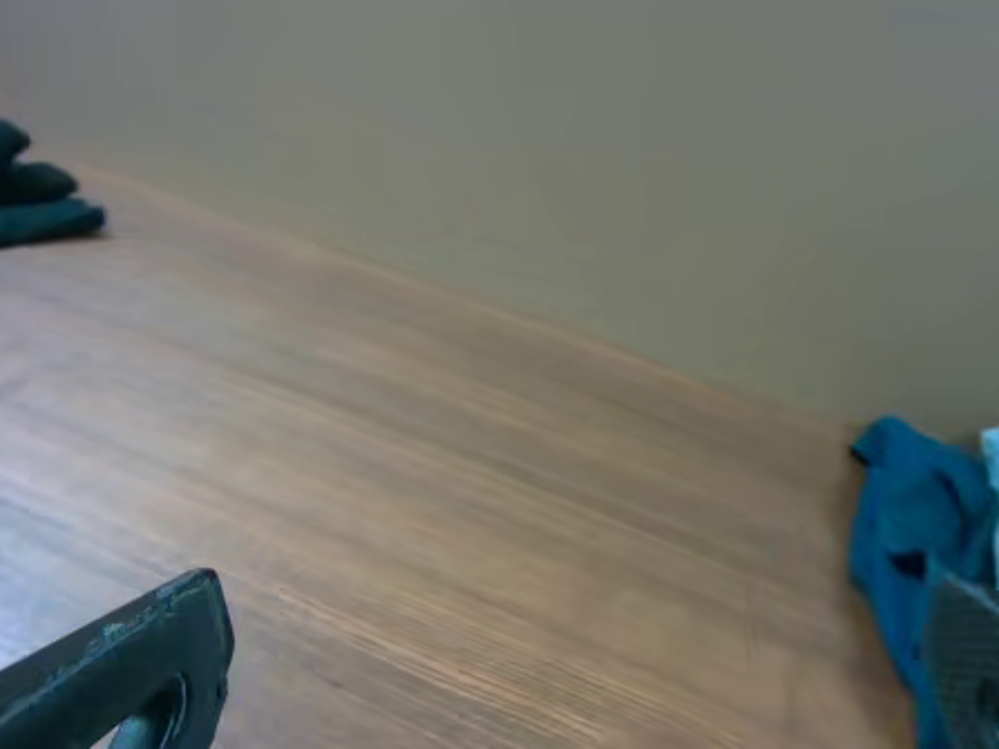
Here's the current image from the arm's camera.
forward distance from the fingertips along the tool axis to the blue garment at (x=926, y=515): 29.2 cm.
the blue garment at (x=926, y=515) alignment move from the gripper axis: 20.3 cm to the right, then 21.1 cm down.
